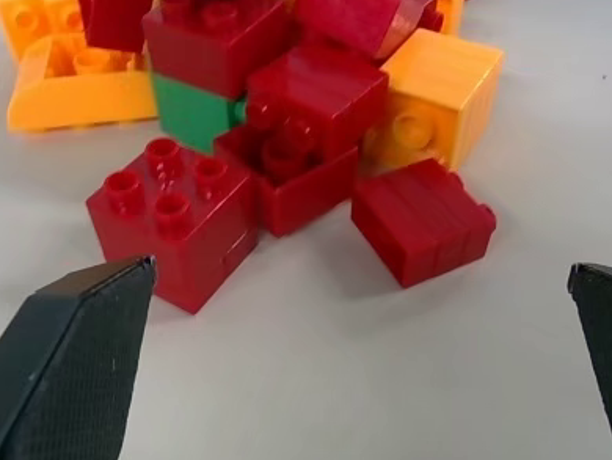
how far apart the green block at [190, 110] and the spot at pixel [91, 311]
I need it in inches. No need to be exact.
about 5 inches
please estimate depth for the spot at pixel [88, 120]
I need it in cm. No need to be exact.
about 21 centimetres
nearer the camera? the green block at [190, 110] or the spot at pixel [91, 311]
the spot at pixel [91, 311]
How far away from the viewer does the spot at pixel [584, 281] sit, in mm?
about 98 millimetres
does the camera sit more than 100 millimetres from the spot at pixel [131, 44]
yes
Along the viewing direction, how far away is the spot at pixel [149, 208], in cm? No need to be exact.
about 16 centimetres
